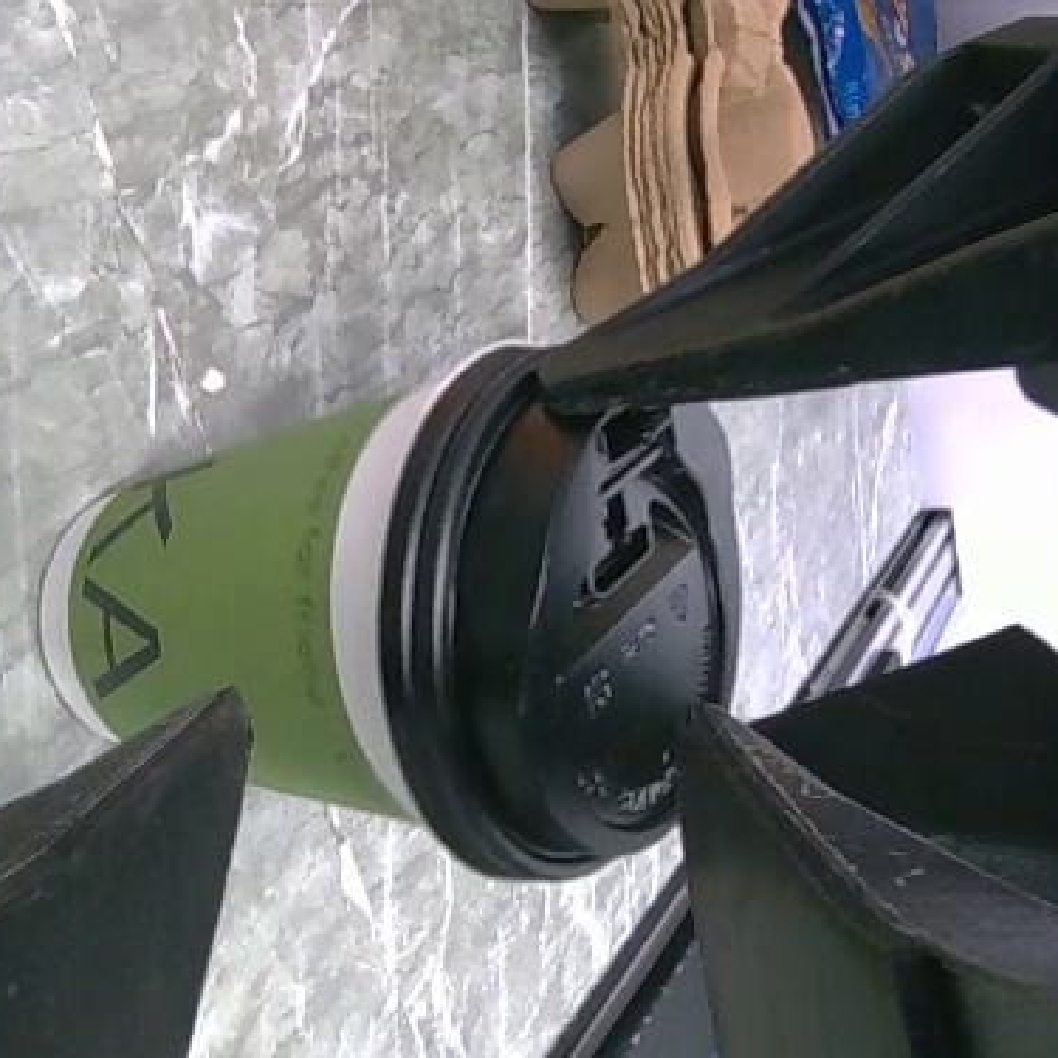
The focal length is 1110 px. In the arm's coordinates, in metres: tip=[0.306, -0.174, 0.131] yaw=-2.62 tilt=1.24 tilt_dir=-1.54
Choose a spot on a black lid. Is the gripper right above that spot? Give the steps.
Black lid: at (557, 613)
Spot straight below the gripper: (401, 720)
Gap right in the image ≈ 0.016 m
Gap up in the image ≈ 0.016 m
Image right, in the arm's axes = (cos(yaw), sin(yaw)) = (cos(-2.62), sin(-2.62)) = (-0.867, -0.498)
Image up, in the arm's axes = (-sin(yaw), cos(yaw)) = (0.498, -0.867)
Move = gap right * image right + gap up * image up = 0.016 * (-0.867, -0.498) + 0.016 * (0.498, -0.867) = (-0.006, -0.022) m
Target = tip + move = (0.306, -0.174) + (-0.006, -0.022) = (0.300, -0.196) m
Length of the move = sqrt((-0.006)^2 + (-0.022)^2) = 0.023 m
Lined up (within 0.02 m)? 0.023 >= 0.02, so no
